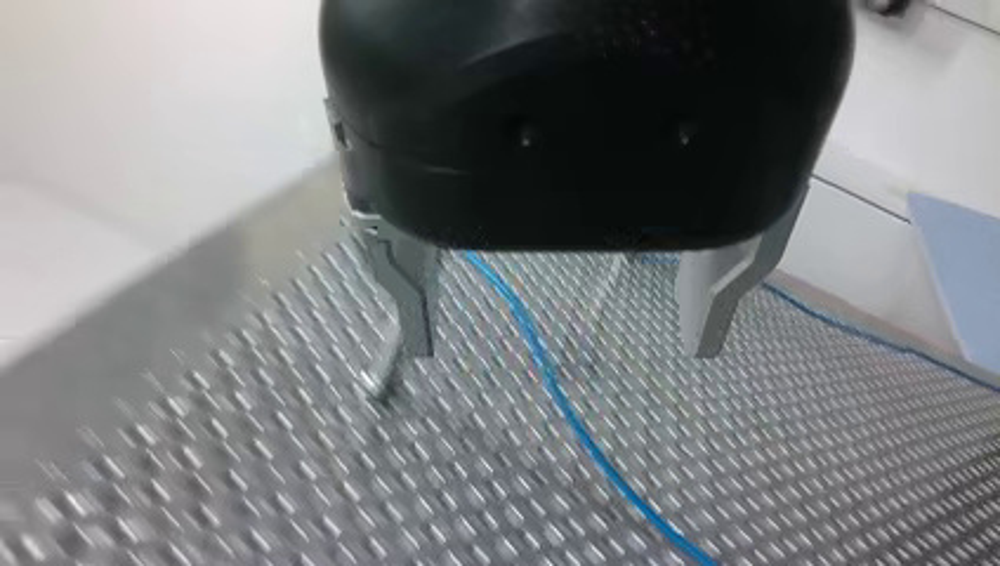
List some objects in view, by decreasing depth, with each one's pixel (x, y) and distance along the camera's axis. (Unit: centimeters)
- light blue panel: [961, 246]; 108.5 cm
- blue cable: [829, 319]; 71.4 cm

